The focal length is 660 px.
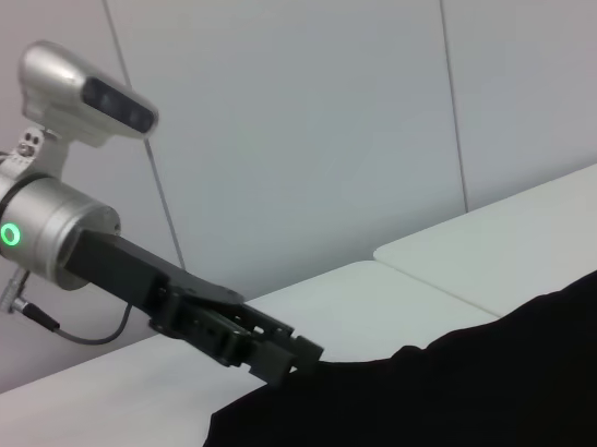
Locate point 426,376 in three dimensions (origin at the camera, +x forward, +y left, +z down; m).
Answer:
(0.523, -0.102, 0.122)

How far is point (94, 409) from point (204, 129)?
0.33 metres

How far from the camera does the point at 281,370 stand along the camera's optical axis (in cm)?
44.7

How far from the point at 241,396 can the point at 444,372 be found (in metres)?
0.18

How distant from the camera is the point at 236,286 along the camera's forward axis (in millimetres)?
830

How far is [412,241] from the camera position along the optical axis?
834 millimetres

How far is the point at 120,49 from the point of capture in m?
0.71

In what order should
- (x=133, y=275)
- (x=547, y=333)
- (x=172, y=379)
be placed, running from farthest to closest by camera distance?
(x=172, y=379) > (x=547, y=333) > (x=133, y=275)

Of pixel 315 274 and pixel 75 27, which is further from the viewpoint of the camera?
pixel 315 274

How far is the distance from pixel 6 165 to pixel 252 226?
14.97 inches

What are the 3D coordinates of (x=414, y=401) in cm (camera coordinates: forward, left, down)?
(49.3, -8.7, 13.4)

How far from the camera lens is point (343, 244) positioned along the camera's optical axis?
2.843ft

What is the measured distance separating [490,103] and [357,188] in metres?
0.22

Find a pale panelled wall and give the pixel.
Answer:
[318, 115]

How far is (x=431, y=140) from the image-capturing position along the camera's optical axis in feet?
2.86

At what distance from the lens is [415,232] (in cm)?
86.3

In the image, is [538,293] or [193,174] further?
[193,174]

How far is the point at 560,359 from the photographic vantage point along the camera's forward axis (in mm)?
508
